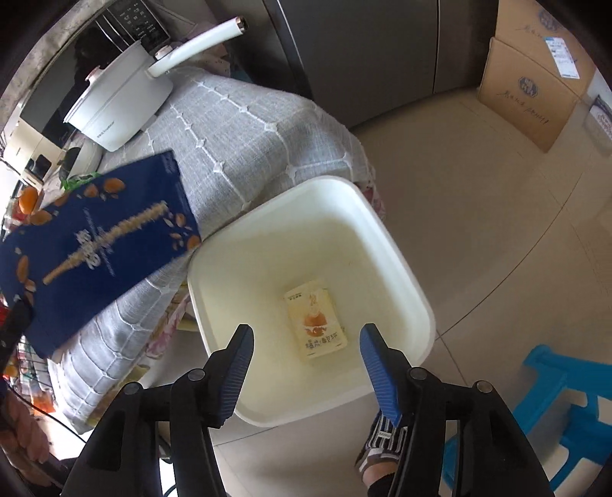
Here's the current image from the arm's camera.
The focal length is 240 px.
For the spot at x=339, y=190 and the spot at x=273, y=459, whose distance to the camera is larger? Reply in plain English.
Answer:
As for the spot at x=339, y=190 and the spot at x=273, y=459, the farther away is the spot at x=273, y=459.
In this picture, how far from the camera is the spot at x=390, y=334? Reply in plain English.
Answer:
The distance between the lens and the spot at x=390, y=334 is 29.9 centimetres.
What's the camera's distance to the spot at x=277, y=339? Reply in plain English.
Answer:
The distance between the lens and the spot at x=277, y=339 is 38.5 centimetres.
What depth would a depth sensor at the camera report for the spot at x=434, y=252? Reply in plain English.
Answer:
The spot at x=434, y=252 appears at a camera distance of 45.1 centimetres.
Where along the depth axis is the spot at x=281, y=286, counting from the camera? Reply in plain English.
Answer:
Looking through the camera, the spot at x=281, y=286 is about 43.7 centimetres away.
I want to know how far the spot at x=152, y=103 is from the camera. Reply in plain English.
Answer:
Measured from the camera, the spot at x=152, y=103 is 30.6 centimetres away.
